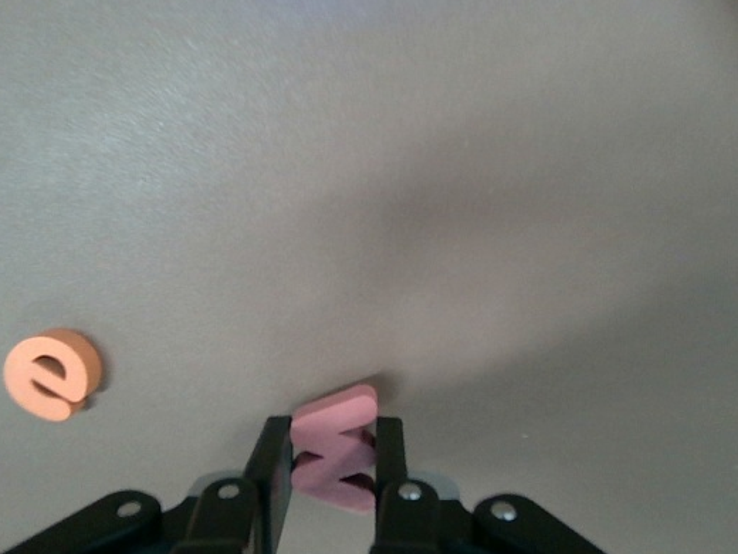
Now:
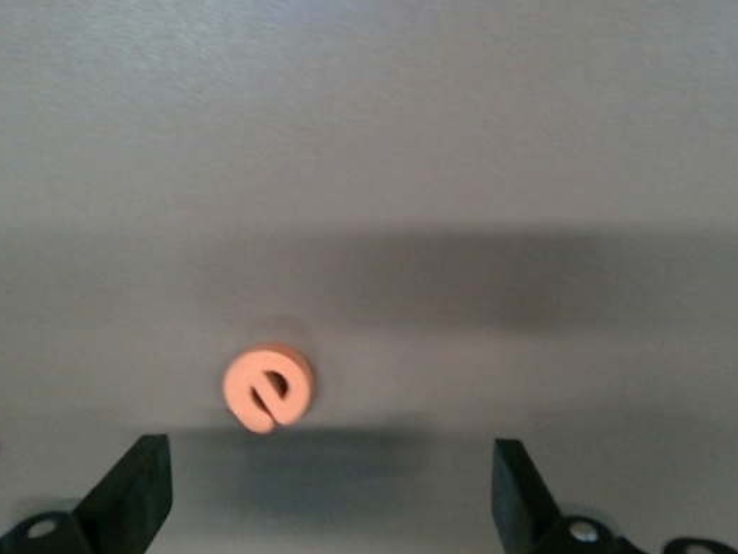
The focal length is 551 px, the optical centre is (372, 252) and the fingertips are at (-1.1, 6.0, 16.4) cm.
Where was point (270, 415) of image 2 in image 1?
[61, 398]
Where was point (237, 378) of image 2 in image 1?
[13, 376]
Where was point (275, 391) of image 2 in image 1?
[54, 374]
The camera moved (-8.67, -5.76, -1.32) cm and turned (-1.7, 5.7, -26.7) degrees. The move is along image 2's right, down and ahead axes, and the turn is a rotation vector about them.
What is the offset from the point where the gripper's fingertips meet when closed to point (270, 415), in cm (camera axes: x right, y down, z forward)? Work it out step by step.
Same point in image 1: (61, 398)
Lens distortion: small
Corrected for the turn = (61, 398) rotated by (1.7, -5.7, 26.7) degrees = (-45, 213)
Shift in x = -45 - 270 = -315 px
Pixels from centre = -45 - 372 = -417 px
Depth = (focal length * move right - pixels from centre * move ahead) / shift = (551 * (-8.67) - (-417) * (-1.32)) / (-315) = (-4777.17 - 550.44) / (-315) = -5327.61 / (-315) = 16.9 cm
Right of the camera = (x - centre x) * depth / focal length = (270 - 372) * 16.9 / 551 = -3.1 cm
Down from the camera = (y - centre y) * depth / focal length = (415 - 252) * 16.9 / 551 = 5.0 cm
From the fingertips = (right, down, depth) - fingertips = (-3.1, 5.0, 16.9) - (-1.1, 6.0, 16.4) = (-2.0, -1.0, 0.5) cm
Between the fingers? maybe
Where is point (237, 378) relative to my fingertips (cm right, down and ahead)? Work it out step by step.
Same point in image 1: (13, 376)
Lens distortion: small
Corrected for the turn = (13, 376) rotated by (1.7, -5.7, 26.7) degrees = (-84, 168)
Shift in x = -84 - 237 = -321 px
Pixels from centre = -84 - 372 = -456 px
Depth = (focal length * move right - pixels from centre * move ahead) / shift = (551 * (-8.67) - (-456) * (-1.32)) / (-321) = (-4777.17 - 601.92) / (-321) = -5379.09 / (-321) = 16.8 cm
Right of the camera = (x - centre x) * depth / focal length = (237 - 372) * 16.8 / 551 = -4.1 cm
Down from the camera = (y - centre y) * depth / focal length = (378 - 252) * 16.8 / 551 = 3.8 cm
From the fingertips = (right, down, depth) - fingertips = (-4.1, 3.8, 16.8) - (-1.1, 6.0, 16.4) = (-3.0, -2.2, 0.4) cm
Between the fingers? no
